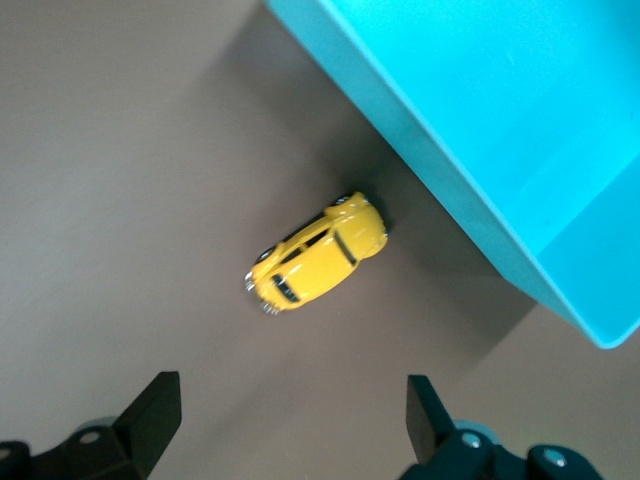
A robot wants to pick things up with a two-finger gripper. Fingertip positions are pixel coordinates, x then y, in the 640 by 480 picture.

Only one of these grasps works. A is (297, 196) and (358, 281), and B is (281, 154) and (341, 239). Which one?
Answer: A

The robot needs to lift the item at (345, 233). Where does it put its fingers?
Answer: [[301, 199], [352, 281]]

